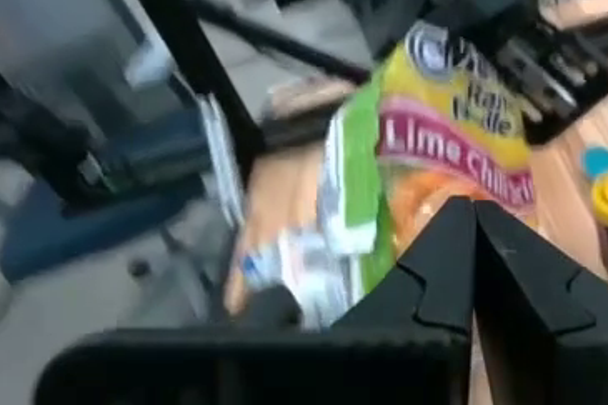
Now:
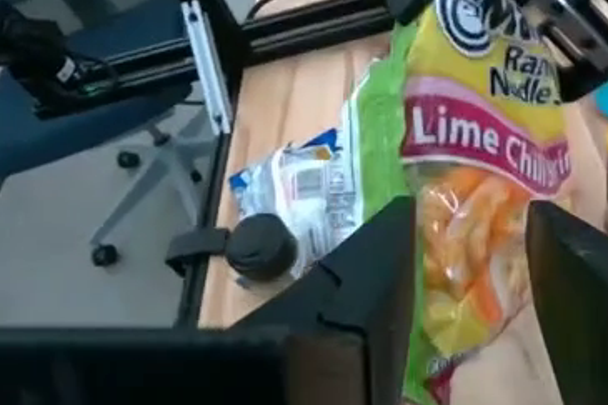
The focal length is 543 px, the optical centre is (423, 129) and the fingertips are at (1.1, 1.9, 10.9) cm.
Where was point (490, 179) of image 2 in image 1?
[453, 182]
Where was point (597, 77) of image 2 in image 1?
[560, 123]
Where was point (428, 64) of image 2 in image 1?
[399, 87]
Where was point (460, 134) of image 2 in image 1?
[426, 142]
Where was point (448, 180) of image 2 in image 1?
[415, 177]
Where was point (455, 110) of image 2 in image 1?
[422, 124]
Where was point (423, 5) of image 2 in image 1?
[395, 44]
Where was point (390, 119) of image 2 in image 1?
[367, 130]
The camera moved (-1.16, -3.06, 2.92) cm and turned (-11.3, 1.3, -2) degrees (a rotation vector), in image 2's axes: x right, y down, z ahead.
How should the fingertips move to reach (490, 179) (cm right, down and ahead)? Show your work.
Match in image 1: (453, 182)
Lens distortion: small
Corrected for the turn = (453, 182) rotated by (11.3, -1.3, 2) degrees = (441, 75)
Shift in y = 75 - 179 = -104 px
Pixels from centre = 75 - 129 = -54 px
Depth = (focal length × move down - pixels from centre × move ahead) / shift = (543 × (-3.06) - (-54) × 2.92) / (-104) = (-1661.58 - (-157.68)) / (-104) = -1503.9 / (-104) = 14.5 cm
Right of the camera = (x - centre x) × depth / focal length = (490 - 423) × 14.5 / 543 = 1.8 cm
Down from the camera = (y - centre y) × depth / focal length = (179 - 129) × 14.5 / 543 = 1.3 cm
From the fingertips = (right, down, depth) - fingertips = (1.8, 1.3, 14.5) - (1.1, 1.9, 10.9) = (0.7, -0.6, 3.6) cm
Between the fingers? no
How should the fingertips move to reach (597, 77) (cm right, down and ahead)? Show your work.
Match in image 1: (560, 123)
Lens distortion: small
Corrected for the turn = (560, 123) rotated by (11.3, -1.3, 2) degrees = (552, 19)
Shift in y = 19 - 77 = -58 px
Pixels from centre = 19 - 129 = -110 px
Depth = (focal length × move down - pixels from centre × move ahead) / shift = (543 × (-3.06) - (-110) × 2.92) / (-58) = (-1661.58 - (-321.2)) / (-58) = -1340.38 / (-58) = 23.1 cm
Right of the camera = (x - centre x) × depth / focal length = (597 - 423) × 23.1 / 543 = 7.4 cm
Down from the camera = (y - centre y) × depth / focal length = (77 - 129) × 23.1 / 543 = -2.2 cm
From the fingertips = (right, down, depth) - fingertips = (7.4, -2.2, 23.1) - (1.1, 1.9, 10.9) = (6.3, -4.1, 12.2) cm
Between the fingers? no
